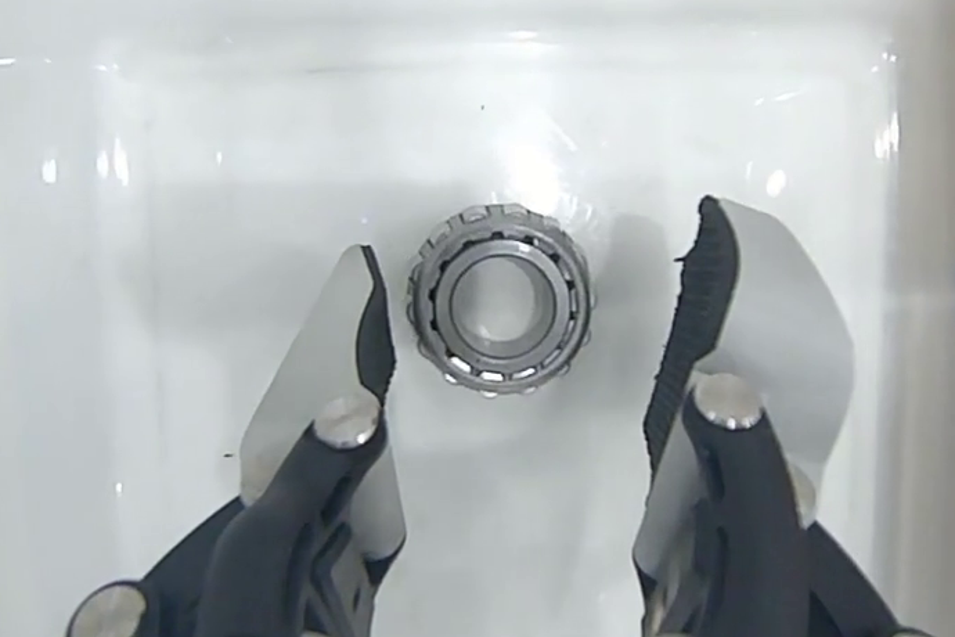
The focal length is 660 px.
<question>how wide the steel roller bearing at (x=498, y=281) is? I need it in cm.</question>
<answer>Just about 3.5 centimeters.</answer>
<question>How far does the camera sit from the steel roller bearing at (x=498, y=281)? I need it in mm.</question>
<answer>132 millimeters from the camera.</answer>
